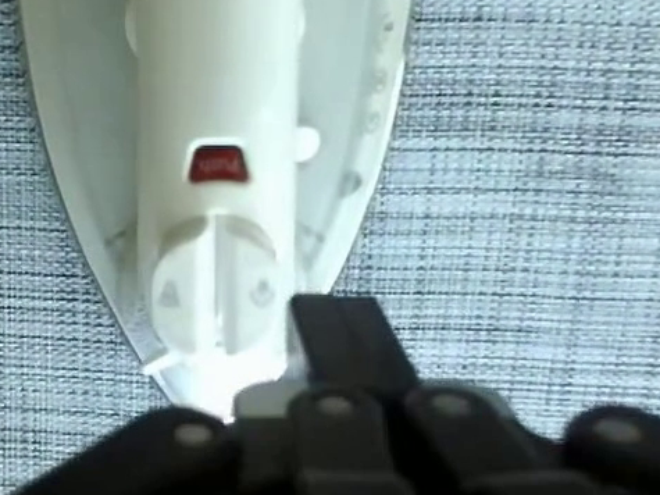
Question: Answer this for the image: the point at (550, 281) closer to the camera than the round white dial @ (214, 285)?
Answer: no

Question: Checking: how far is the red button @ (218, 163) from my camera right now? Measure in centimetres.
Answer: 20.3

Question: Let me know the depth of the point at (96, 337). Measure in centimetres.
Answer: 33.7

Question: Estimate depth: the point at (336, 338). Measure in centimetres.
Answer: 15.1

